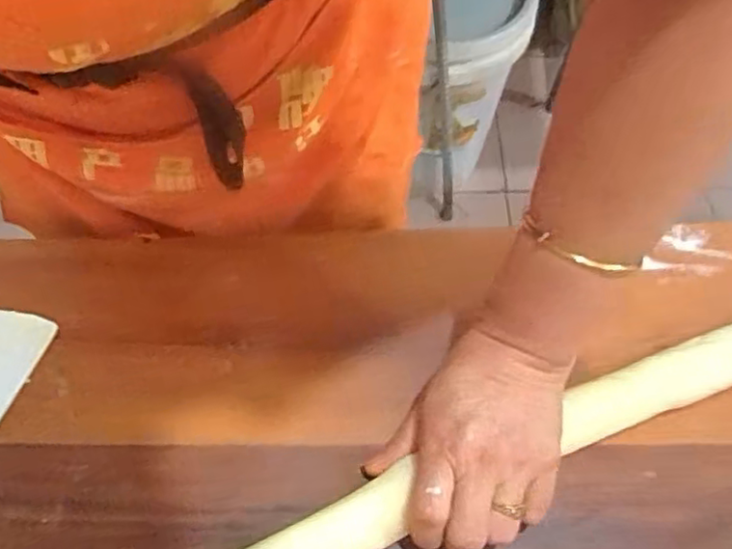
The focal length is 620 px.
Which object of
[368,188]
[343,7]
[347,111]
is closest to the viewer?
[343,7]

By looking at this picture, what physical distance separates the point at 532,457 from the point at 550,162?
15.7 centimetres

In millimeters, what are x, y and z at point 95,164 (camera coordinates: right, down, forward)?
(-197, -78, 448)

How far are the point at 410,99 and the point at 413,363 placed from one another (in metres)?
0.217

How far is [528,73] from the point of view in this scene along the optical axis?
1.542m

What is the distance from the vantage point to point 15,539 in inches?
13.92

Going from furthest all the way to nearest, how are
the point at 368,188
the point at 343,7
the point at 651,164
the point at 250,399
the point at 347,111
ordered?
1. the point at 368,188
2. the point at 347,111
3. the point at 250,399
4. the point at 343,7
5. the point at 651,164

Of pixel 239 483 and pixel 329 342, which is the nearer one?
pixel 239 483

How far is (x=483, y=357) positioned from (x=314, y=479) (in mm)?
131

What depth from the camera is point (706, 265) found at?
495 millimetres

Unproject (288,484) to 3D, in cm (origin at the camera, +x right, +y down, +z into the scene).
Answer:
(-5.0, 13.6, 38.4)

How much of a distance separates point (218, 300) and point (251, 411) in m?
0.097

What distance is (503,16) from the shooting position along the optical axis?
1.141 m

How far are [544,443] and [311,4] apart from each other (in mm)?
273

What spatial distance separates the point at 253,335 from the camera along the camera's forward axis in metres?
0.447

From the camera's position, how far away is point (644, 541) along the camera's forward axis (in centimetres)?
38.8

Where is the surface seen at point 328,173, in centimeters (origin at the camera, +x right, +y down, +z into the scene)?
(-3.3, -7.7, 50.8)

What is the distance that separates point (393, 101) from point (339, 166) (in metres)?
0.065

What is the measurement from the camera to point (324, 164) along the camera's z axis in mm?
502

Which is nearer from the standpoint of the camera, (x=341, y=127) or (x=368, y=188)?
(x=341, y=127)

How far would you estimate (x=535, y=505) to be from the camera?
0.354 meters

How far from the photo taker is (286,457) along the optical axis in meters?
0.397

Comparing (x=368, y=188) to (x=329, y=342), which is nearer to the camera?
(x=329, y=342)
